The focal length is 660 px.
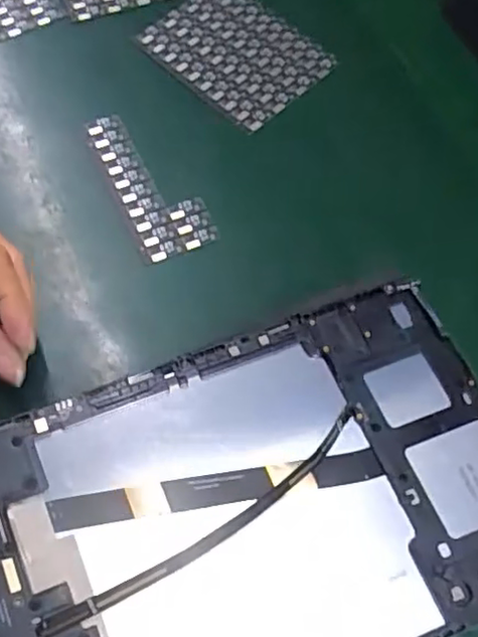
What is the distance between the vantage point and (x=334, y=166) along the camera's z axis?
0.390 metres

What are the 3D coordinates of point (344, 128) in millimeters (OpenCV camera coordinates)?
(58, -107, 400)

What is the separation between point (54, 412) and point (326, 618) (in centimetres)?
14.2

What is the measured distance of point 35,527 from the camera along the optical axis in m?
0.258

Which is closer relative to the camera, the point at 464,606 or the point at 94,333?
the point at 464,606

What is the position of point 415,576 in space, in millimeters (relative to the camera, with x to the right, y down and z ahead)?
(72, 107, 275)

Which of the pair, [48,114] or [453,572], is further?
[48,114]

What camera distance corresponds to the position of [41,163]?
0.375 metres

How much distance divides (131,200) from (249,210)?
68mm

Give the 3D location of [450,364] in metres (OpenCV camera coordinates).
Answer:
(0.096, 0.023, 0.320)

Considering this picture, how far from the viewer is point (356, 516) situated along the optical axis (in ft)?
0.926

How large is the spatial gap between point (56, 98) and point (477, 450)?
0.979ft

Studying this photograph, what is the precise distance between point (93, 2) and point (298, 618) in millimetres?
381

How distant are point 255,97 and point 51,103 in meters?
0.121

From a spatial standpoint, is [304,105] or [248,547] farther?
[304,105]

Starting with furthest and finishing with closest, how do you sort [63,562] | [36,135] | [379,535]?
[36,135] > [379,535] > [63,562]

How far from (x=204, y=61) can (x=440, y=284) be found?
0.193m

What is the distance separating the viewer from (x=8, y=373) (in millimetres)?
274

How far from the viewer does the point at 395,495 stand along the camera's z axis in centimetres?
28.8

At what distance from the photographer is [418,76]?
0.433 meters

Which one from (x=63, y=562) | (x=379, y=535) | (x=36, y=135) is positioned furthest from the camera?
(x=36, y=135)

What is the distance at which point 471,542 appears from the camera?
0.284 meters

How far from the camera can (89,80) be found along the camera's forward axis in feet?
1.318
